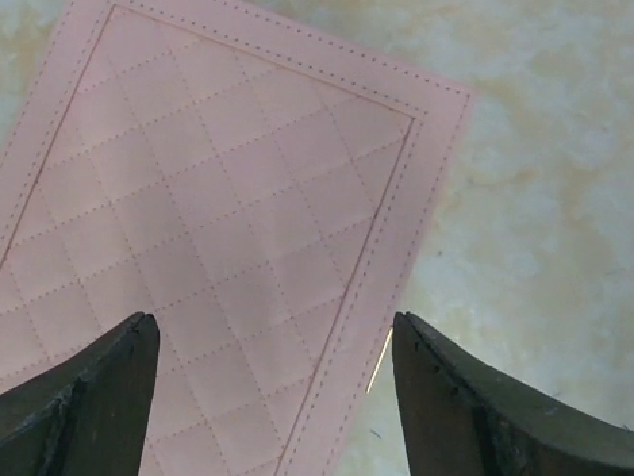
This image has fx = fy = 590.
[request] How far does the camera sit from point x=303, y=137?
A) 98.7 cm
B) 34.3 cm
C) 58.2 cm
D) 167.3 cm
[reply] B)
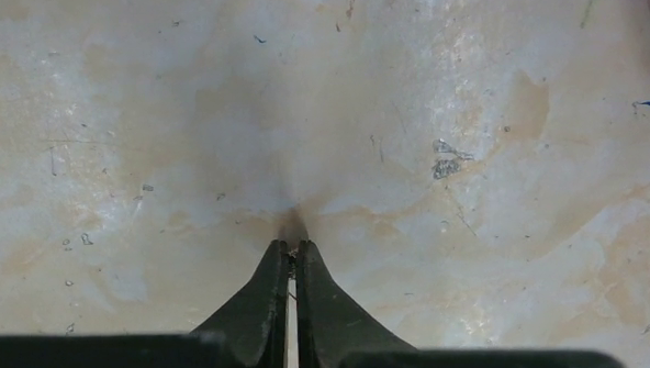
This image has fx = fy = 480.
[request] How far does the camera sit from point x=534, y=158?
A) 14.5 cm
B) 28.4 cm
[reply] A)
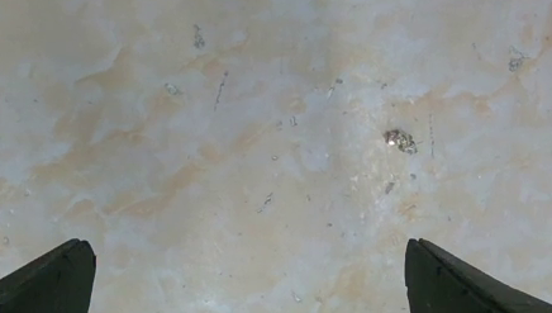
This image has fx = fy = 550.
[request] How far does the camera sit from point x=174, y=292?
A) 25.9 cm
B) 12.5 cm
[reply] A)
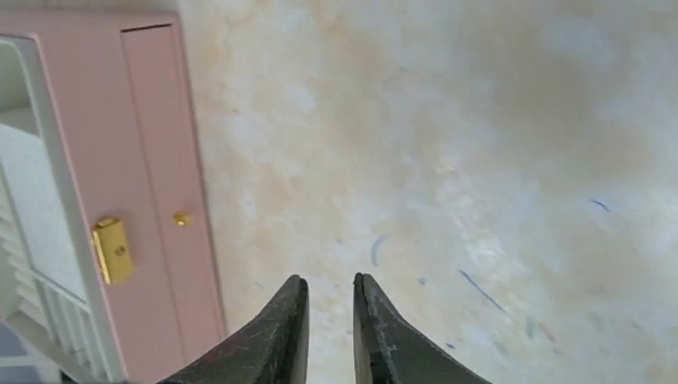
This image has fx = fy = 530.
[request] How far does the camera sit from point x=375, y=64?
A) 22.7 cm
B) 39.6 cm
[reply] A)
